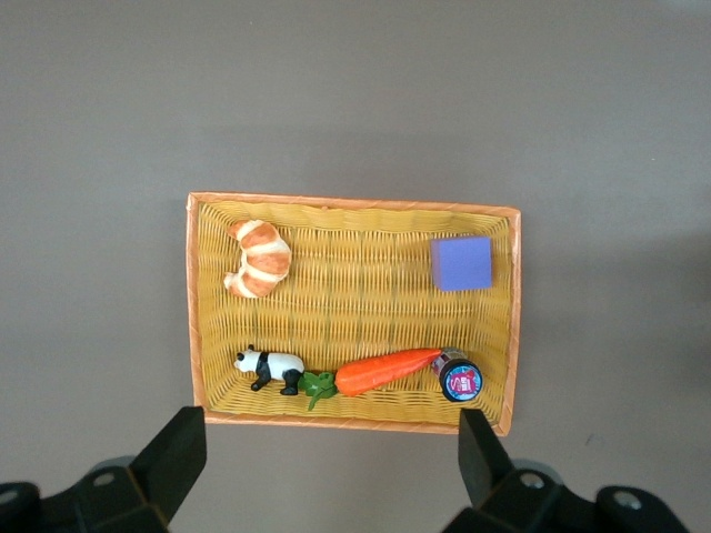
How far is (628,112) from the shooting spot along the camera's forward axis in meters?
0.56

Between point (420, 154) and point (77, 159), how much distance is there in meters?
0.45

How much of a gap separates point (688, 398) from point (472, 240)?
1.314 feet

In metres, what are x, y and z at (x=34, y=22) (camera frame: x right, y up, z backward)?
(-0.408, 0.313, -0.540)

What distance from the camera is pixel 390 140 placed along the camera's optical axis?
0.56 meters

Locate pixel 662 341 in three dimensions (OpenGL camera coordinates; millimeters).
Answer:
(418, -97, -587)

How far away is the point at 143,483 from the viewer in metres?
0.11

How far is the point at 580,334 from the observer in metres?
0.58

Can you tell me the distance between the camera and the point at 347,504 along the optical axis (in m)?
0.61

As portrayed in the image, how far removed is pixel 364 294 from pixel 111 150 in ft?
1.25

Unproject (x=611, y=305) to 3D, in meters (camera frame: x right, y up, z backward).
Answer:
(0.343, -0.047, -0.582)

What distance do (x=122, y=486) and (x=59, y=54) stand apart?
0.64 meters

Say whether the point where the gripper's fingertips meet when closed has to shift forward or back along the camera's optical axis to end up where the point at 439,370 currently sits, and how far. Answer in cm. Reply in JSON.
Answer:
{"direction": "forward", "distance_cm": 37.2}

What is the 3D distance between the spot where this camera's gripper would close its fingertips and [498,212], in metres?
0.41

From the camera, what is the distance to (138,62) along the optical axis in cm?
54.5

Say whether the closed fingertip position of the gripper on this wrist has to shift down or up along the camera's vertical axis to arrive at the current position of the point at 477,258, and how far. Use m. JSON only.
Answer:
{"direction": "up", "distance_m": 0.078}

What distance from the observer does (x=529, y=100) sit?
0.55 meters

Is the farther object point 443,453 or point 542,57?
point 443,453

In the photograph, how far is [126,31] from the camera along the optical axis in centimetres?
54.1

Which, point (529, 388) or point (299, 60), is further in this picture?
point (529, 388)

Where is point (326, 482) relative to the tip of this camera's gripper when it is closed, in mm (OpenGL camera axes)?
(-36, -237, -442)

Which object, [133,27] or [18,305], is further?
[18,305]

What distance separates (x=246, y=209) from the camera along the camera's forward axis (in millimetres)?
524

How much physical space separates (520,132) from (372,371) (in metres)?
0.36

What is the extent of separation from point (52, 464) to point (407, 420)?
50.3cm
